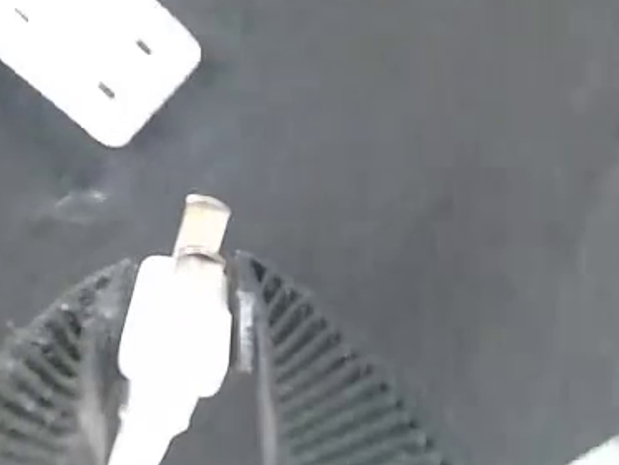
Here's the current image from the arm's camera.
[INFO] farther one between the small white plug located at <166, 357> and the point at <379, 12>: point at <379, 12>
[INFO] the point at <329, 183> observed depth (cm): 19.6
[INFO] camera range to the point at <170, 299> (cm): 11.5
